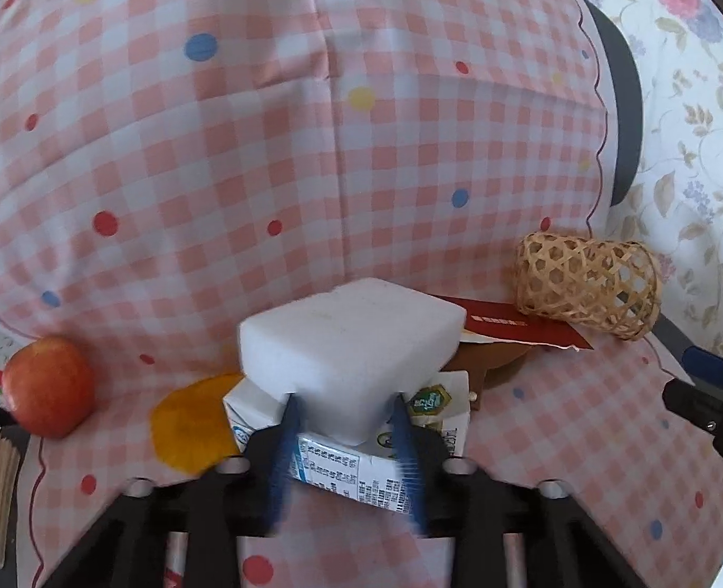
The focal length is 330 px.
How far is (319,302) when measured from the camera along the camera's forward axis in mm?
156

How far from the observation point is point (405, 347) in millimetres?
128

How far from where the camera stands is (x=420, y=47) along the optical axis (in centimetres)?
14.8

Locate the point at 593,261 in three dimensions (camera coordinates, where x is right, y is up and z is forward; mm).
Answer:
(177, 29, 203)

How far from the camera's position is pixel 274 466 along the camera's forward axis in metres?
0.074

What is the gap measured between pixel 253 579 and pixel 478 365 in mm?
169

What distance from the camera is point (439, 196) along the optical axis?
0.210 m

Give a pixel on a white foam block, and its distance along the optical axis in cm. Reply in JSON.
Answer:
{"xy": [349, 347], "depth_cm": 12.3}

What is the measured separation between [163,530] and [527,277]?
0.262 meters

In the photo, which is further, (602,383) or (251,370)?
(602,383)

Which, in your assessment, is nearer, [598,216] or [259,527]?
[259,527]

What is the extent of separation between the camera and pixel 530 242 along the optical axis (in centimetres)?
23.2

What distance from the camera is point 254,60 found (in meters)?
0.120

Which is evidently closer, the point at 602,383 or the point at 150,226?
the point at 150,226

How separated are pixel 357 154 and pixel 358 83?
4.2cm

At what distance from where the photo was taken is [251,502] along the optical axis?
0.204 feet

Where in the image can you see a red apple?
[49, 386]

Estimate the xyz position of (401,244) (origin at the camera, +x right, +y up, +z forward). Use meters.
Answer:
(0.028, 0.035, 0.225)

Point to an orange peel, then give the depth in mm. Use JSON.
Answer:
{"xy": [194, 423], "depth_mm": 164}

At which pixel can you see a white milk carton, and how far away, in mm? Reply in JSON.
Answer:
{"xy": [357, 471], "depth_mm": 113}

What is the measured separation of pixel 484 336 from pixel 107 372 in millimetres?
274
